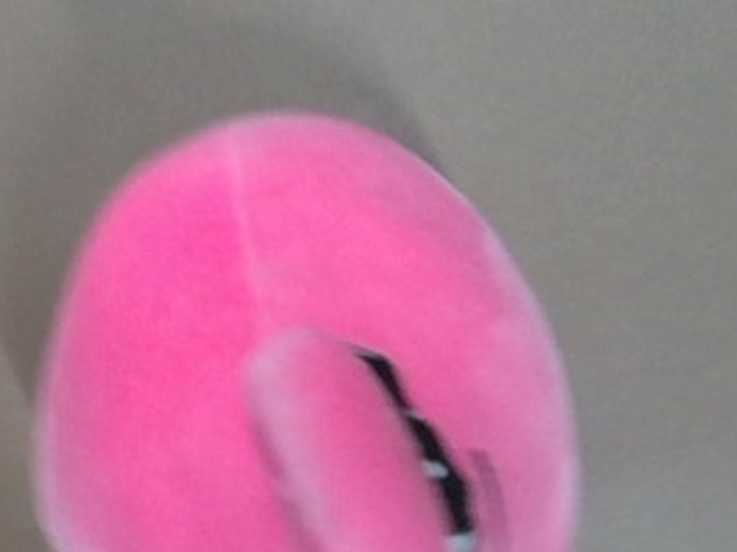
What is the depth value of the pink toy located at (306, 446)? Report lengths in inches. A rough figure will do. Approx. 7 in.
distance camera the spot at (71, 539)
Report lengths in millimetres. Approx. 246 mm.
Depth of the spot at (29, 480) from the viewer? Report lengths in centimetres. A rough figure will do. Approx. 37 cm.
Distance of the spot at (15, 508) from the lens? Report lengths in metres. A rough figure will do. Approx. 0.37 m.
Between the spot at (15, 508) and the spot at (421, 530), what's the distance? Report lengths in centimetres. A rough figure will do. Approx. 23 cm.
